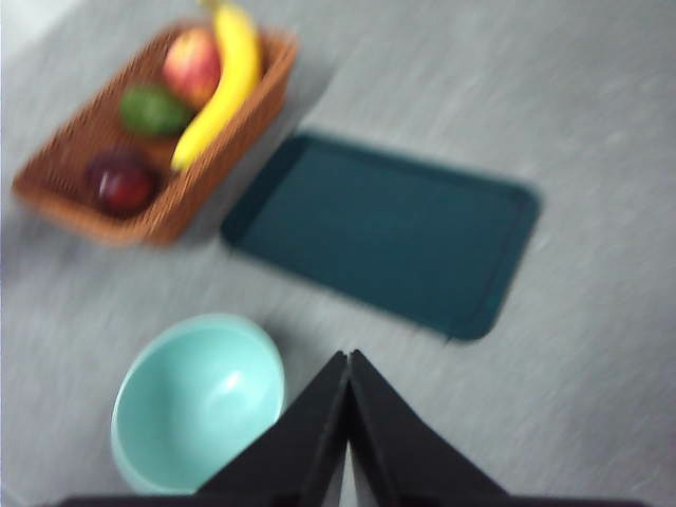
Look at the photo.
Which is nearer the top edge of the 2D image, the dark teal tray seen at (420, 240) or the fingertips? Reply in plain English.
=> The dark teal tray seen at (420, 240) is nearer the top of the 2D image than the fingertips.
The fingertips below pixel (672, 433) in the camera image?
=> No.
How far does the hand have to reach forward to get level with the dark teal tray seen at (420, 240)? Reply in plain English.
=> Around 28.7 cm forward.
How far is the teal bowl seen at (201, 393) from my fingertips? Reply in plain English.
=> Something like 29.4 cm.
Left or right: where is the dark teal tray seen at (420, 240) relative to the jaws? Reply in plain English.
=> Looks like right.
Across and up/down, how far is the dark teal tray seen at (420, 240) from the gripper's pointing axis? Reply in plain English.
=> The gripper should go 6.5 cm right and 6.9 cm down.
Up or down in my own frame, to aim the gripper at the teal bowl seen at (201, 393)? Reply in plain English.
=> In the tool frame, pointing straight at the teal bowl seen at (201, 393) requires the gripper to move down.
